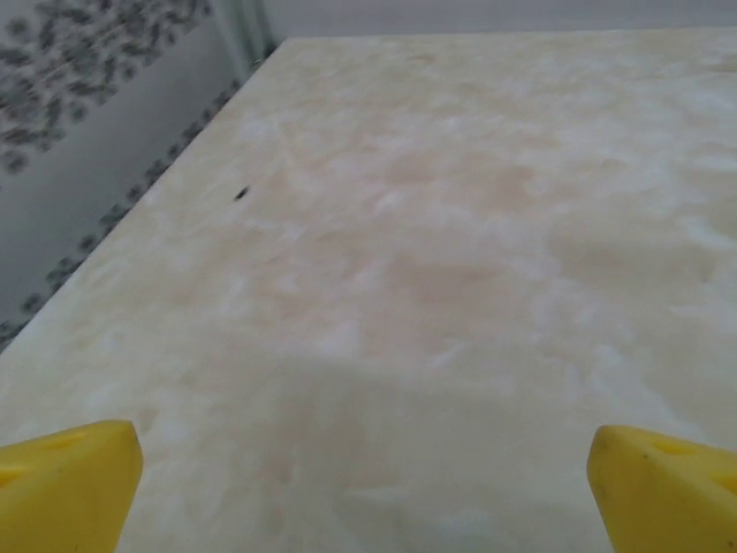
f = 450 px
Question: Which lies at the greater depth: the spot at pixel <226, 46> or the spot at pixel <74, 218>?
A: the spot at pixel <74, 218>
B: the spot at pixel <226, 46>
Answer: B

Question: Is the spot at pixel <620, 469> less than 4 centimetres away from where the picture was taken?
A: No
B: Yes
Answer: A

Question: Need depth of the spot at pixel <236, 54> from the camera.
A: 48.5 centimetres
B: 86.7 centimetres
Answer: A

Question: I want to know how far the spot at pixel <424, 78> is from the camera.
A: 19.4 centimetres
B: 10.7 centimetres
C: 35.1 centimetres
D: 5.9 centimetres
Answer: C

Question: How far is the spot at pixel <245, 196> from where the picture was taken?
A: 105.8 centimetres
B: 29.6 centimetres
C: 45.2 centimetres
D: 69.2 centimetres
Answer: B

